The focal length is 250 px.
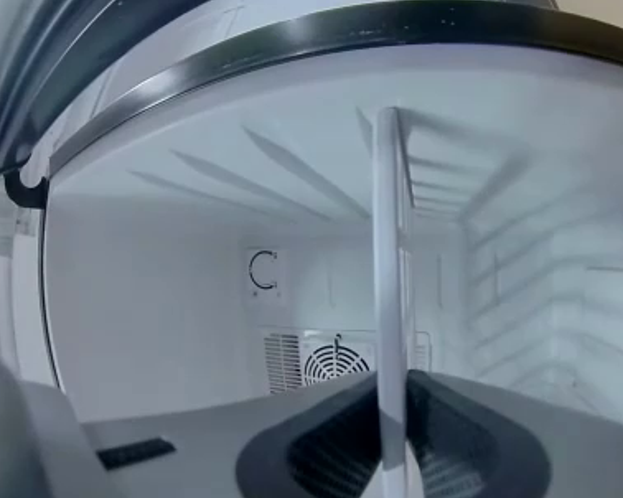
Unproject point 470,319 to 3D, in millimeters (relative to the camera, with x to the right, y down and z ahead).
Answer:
(159, 75, 213)

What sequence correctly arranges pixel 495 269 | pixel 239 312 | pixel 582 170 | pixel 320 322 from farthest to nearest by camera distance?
pixel 239 312 > pixel 320 322 > pixel 495 269 > pixel 582 170

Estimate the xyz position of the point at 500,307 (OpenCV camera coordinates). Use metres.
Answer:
(0.188, 0.063, 0.199)

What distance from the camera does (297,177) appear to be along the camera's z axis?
143mm

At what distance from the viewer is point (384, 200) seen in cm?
8.2

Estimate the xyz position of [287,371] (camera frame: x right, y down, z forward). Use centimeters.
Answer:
(-3.6, 15.0, 30.1)

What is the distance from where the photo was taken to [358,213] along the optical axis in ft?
0.707

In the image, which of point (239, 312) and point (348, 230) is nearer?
point (348, 230)

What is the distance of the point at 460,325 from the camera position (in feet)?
0.714

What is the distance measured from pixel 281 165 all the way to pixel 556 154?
0.137 metres

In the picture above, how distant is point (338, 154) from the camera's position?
11.5 cm

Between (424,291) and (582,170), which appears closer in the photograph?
(582,170)

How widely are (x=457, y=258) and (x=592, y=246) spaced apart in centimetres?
13.2

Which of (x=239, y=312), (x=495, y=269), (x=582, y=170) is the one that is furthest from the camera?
(x=239, y=312)

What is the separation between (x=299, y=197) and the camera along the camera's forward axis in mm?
170

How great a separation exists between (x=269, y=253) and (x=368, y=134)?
0.763ft

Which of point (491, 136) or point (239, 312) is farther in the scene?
point (239, 312)

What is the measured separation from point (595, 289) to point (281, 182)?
0.263 metres

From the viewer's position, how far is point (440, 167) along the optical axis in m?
0.109

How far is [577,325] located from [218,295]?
0.397 meters

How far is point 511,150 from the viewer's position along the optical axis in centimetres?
8.2

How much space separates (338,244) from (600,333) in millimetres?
273

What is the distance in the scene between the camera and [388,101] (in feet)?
0.248
